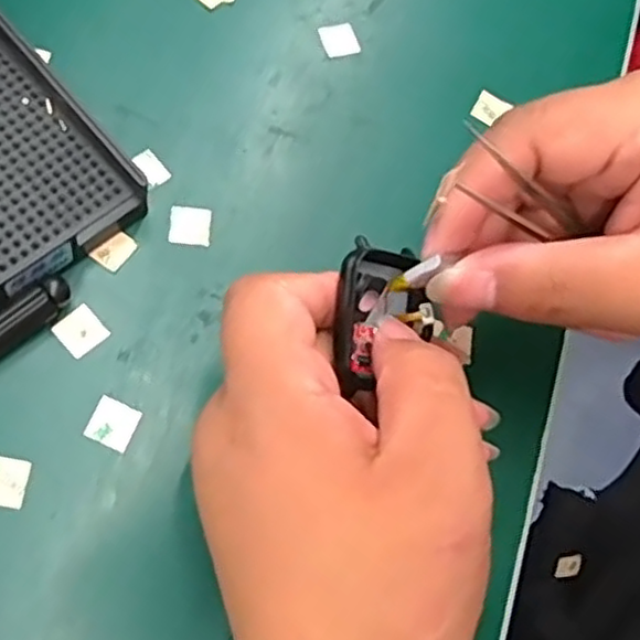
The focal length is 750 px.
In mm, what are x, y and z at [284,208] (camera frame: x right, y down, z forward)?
(-15, -45, 299)

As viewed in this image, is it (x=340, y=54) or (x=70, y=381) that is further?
(x=340, y=54)

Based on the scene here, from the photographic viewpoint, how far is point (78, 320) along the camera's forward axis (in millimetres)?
262

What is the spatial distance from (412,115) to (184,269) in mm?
125

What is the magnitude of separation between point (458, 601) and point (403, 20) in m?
0.257

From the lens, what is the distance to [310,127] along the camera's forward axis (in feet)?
1.031

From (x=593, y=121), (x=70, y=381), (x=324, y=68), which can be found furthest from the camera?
(x=324, y=68)

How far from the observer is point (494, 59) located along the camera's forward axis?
350 millimetres

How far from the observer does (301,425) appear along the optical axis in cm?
19.1

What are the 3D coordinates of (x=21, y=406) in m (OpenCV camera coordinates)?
(-0.103, 0.030, 0.248)

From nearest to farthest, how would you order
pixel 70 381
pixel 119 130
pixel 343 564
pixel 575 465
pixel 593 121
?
pixel 343 564, pixel 593 121, pixel 70 381, pixel 119 130, pixel 575 465

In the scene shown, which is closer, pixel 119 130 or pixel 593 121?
pixel 593 121

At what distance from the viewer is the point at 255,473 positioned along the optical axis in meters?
0.190

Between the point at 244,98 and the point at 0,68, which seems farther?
the point at 244,98

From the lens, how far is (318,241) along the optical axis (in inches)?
11.77

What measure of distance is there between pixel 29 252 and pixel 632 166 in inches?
7.46

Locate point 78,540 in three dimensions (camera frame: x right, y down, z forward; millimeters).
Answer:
(-80, 72, 241)

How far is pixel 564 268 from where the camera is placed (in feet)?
0.720

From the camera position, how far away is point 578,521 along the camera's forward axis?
51.1 cm

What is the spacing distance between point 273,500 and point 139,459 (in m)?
0.082

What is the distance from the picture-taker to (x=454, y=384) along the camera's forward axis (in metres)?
0.208

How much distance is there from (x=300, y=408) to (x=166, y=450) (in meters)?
0.083

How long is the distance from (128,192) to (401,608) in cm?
17.0
